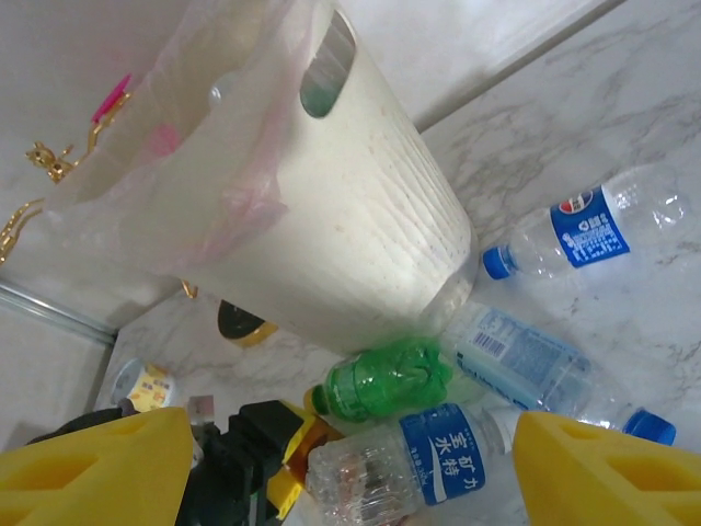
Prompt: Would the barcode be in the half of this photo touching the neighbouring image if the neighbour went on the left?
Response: no

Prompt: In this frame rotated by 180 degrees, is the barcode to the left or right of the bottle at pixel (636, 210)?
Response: right

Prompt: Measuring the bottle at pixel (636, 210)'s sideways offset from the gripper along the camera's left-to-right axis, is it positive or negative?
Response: positive

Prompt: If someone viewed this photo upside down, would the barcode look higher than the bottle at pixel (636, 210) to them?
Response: yes

